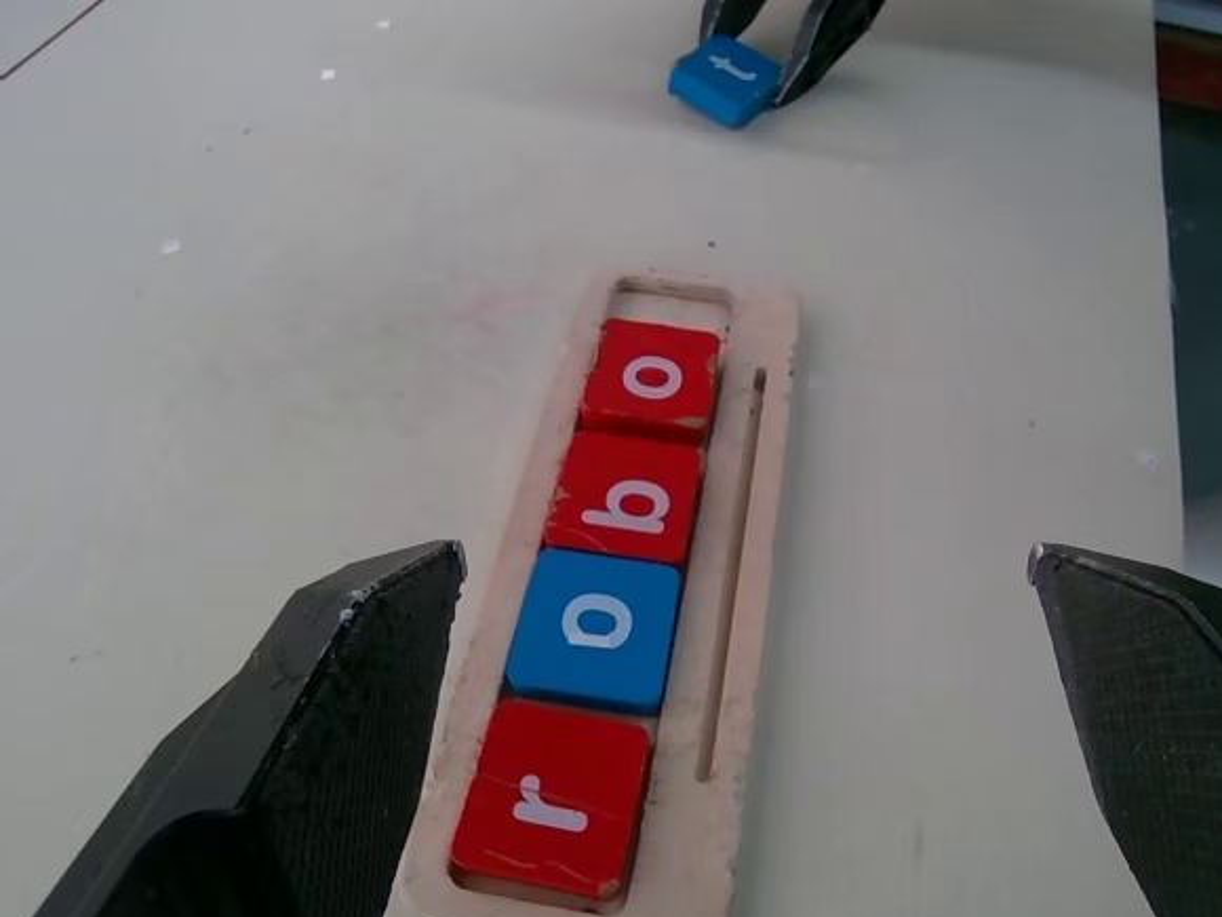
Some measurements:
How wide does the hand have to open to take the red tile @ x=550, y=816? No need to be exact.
3 centimetres

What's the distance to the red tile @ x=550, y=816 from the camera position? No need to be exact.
15 centimetres

